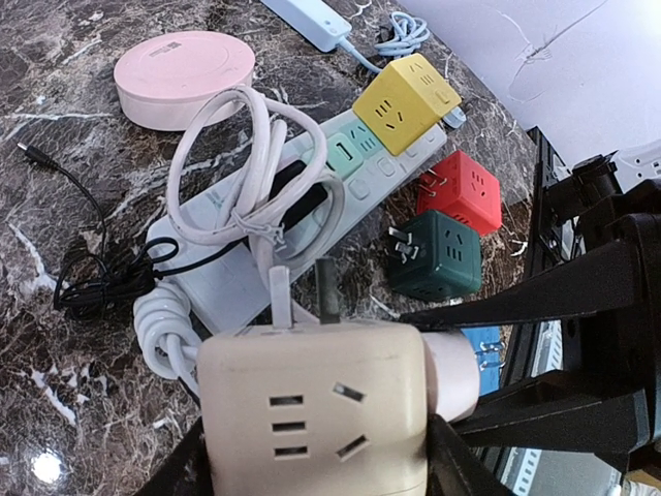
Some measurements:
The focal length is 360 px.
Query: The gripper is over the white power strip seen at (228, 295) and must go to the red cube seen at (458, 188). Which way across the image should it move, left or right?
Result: right
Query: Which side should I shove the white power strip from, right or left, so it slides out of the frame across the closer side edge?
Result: right
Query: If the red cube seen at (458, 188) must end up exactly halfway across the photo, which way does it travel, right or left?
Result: left
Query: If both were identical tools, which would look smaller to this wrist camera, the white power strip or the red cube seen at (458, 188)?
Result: the red cube
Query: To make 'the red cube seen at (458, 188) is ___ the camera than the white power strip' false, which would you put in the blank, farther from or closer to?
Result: closer to
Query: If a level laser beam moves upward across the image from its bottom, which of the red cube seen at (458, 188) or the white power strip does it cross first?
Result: the white power strip
